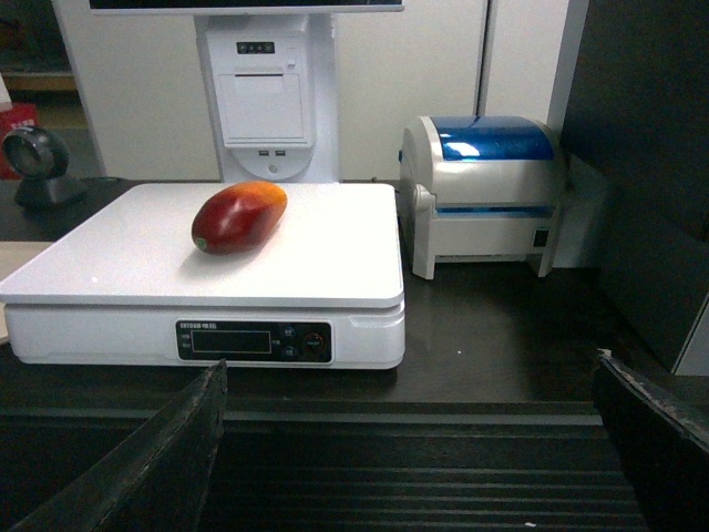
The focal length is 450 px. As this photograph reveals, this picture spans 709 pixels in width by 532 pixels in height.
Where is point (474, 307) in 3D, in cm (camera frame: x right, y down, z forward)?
(12.8, 3.7, 50.8)

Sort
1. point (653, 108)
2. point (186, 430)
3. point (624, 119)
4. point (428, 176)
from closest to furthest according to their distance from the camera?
point (186, 430) < point (653, 108) < point (624, 119) < point (428, 176)

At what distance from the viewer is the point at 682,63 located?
305 mm

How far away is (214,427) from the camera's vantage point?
9.1cm

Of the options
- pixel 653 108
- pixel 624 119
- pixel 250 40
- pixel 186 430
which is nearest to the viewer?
pixel 186 430

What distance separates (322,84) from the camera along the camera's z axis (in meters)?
0.61

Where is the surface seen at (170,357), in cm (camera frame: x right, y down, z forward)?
(-16.7, 7.1, 38.6)

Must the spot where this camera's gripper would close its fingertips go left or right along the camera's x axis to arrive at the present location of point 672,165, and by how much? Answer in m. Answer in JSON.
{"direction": "right", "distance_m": 0.211}

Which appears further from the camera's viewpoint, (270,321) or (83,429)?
(83,429)

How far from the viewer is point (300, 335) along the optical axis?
372mm

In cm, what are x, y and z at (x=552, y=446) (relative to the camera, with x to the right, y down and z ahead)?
(17.5, 15.8, 41.0)

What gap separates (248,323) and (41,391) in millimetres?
200

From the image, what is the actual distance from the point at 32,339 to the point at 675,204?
1.715ft

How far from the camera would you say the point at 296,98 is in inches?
23.24

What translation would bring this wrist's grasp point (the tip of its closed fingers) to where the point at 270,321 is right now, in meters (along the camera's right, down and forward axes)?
(-0.085, 0.016, 0.268)

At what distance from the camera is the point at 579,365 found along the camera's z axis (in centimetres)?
42.1

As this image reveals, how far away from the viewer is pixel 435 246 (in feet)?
1.75

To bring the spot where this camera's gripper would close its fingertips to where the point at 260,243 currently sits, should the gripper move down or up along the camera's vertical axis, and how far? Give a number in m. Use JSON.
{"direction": "up", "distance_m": 0.054}

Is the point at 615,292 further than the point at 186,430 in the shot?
Yes

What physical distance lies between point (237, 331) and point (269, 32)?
39.7 cm

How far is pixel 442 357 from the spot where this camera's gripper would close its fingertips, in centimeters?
34.3

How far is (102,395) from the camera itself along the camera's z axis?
1.269ft

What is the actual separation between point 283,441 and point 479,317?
24.2 cm

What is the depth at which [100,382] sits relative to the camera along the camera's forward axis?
39.8 cm

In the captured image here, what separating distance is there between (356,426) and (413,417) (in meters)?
0.05

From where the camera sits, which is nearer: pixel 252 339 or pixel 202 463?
pixel 202 463

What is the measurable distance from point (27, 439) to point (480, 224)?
503mm
